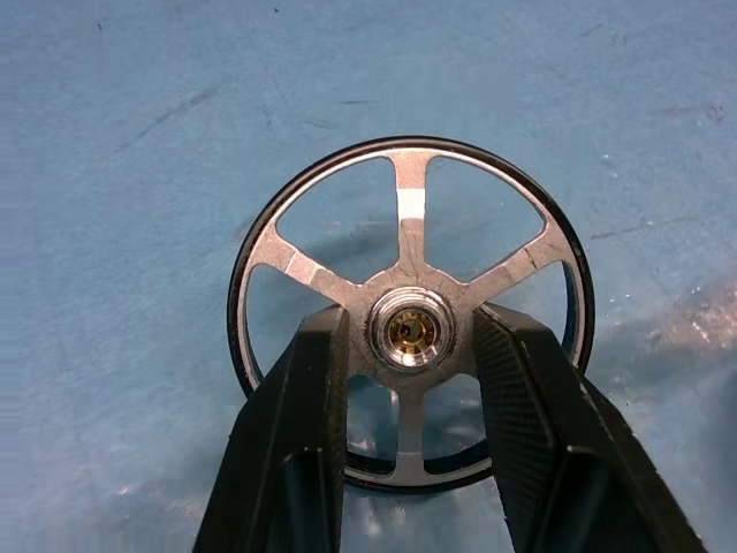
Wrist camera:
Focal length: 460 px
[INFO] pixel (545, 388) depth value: 6.9 cm.
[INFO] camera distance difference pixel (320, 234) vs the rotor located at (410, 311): 6.7 cm.
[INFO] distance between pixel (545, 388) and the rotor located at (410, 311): 3.7 cm.
